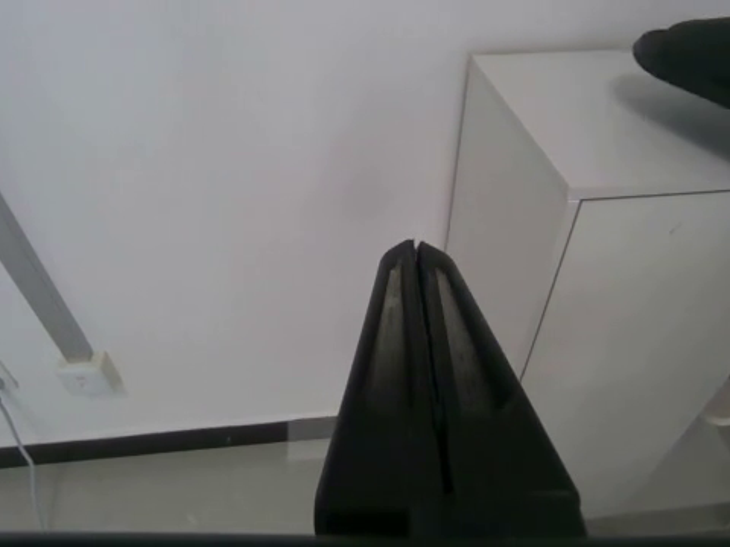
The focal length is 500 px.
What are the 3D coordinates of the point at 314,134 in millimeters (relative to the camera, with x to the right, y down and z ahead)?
(-57, -154, 556)

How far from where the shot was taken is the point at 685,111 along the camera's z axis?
0.401m

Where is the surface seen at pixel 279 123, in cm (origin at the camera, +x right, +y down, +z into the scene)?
(-9.4, -16.2, 54.4)

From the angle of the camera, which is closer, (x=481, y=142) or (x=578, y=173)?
(x=578, y=173)

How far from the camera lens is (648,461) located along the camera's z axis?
0.623 meters

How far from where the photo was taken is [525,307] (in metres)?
0.401

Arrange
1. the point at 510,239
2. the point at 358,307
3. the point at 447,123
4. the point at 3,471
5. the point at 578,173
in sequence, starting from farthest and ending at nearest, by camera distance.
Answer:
the point at 3,471
the point at 358,307
the point at 447,123
the point at 510,239
the point at 578,173

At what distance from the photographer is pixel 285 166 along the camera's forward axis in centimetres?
57.8

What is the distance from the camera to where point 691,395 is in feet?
1.690

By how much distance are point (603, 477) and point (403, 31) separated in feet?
1.941

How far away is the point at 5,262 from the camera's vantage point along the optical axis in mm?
600

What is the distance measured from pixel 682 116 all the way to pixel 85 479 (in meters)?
1.046

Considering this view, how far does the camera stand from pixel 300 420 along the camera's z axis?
3.004 feet

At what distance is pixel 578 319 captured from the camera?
38.4 cm

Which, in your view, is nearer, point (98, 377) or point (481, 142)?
point (481, 142)

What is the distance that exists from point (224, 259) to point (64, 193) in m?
0.192

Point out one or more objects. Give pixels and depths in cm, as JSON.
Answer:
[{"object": "cabinet", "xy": [530, 167], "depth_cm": 37.9}]

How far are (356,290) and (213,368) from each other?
0.276m
